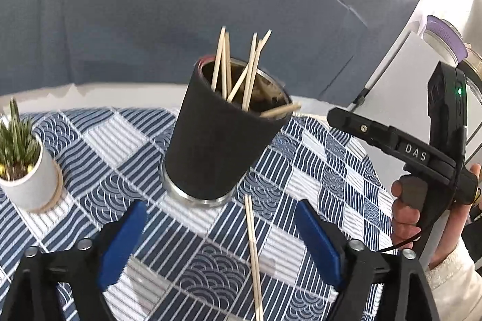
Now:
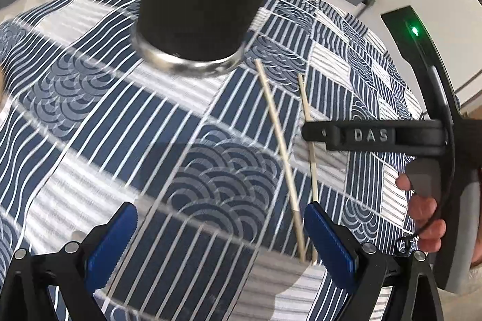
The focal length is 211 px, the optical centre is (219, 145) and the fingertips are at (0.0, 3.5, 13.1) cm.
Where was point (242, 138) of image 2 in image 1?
[226, 252]
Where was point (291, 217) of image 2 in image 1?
[252, 298]
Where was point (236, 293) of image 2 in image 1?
out of view
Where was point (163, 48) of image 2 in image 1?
[182, 188]
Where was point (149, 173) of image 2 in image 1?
[170, 267]
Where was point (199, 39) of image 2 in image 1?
[207, 180]
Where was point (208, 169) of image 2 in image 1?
[204, 268]
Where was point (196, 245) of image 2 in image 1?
[193, 308]
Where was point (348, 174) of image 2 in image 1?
[300, 273]
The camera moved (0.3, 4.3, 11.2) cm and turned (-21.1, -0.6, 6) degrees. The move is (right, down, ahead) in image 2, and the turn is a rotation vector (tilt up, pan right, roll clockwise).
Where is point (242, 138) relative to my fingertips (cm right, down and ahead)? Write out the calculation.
Match in image 1: (226, 252)
Lens distortion: too large to triangulate
Depth by eye ≈ 16.4 cm
Right of the camera = (x - centre x) * depth / focal length = (242 - 219) * 16.4 / 211 = 1.8 cm
Down from the camera = (y - centre y) * depth / focal length = (138 - 145) * 16.4 / 211 = -0.5 cm
Offset = (right, down, depth) - fingertips = (1.8, -0.5, 16.4) - (0.0, 3.5, 13.1) = (1.8, -4.0, 3.3) cm
Between the fingers? no
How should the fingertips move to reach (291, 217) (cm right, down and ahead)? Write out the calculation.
Match in image 1: (252, 298)
Lens distortion: too large to triangulate
Depth by eye ≈ 15.1 cm
Right of the camera ≈ 5.6 cm
Down from the camera ≈ 5.7 cm
Offset = (right, down, depth) - fingertips = (5.6, 5.7, 15.1) - (0.0, 3.5, 13.1) = (5.6, 2.2, 2.0) cm
Between the fingers? no
